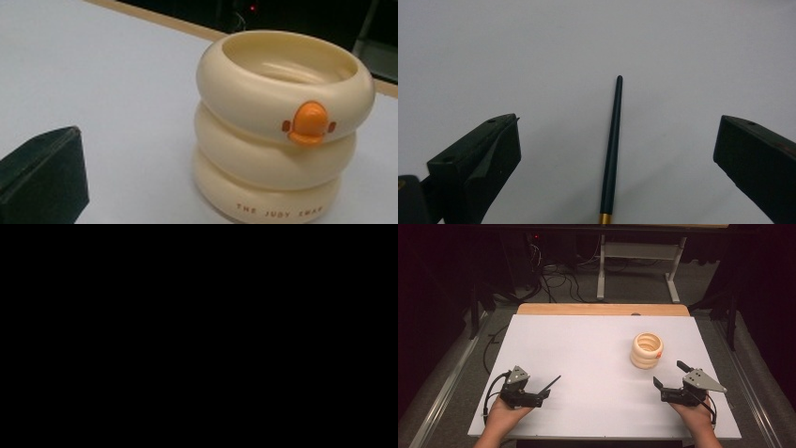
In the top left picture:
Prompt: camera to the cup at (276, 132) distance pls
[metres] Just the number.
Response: 0.163

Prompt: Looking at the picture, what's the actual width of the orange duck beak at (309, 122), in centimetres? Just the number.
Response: 2.1

